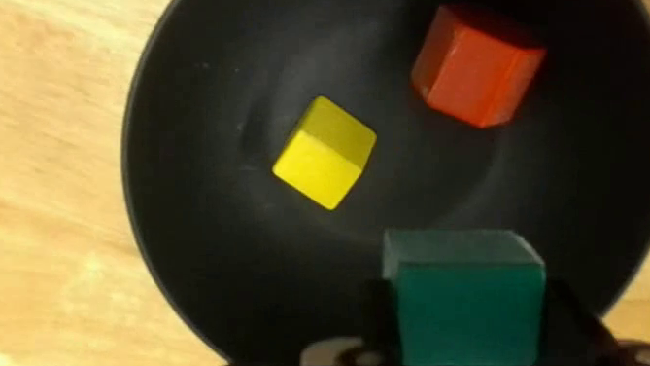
- 3D dist the red block near (477, 67) to the green cube near (471, 317): 0.104 meters
- the yellow cube near (325, 152) grip opening: 0.029 meters
- distance camera to the green cube near (471, 317): 0.157 meters
